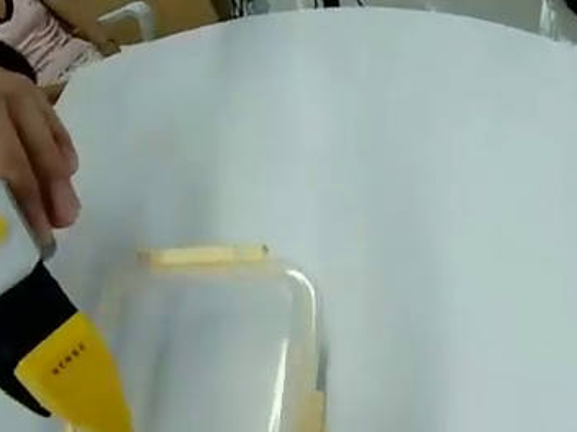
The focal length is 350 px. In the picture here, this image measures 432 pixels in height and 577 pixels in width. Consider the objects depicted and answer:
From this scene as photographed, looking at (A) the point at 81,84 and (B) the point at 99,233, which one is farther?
(A) the point at 81,84

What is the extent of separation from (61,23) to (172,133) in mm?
869

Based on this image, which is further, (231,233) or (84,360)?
(231,233)

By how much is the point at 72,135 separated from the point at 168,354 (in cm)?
30.8

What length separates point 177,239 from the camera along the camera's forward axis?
250 millimetres

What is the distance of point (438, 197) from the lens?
0.247 m

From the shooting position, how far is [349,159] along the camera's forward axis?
0.897 ft

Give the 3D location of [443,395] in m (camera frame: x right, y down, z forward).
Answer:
(0.100, 0.099, 0.174)

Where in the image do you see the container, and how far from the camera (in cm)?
[200,426], 17.6 cm

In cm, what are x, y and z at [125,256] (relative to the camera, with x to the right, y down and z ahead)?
(-12.7, 2.9, 24.8)

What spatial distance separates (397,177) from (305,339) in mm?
142

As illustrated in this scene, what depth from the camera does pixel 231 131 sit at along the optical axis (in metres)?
0.306

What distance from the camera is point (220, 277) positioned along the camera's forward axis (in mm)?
229

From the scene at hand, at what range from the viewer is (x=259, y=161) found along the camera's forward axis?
282 mm

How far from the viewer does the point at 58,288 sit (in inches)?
3.40

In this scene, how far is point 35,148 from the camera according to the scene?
9.5 centimetres

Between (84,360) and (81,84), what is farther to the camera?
(81,84)

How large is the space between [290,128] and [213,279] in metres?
0.150
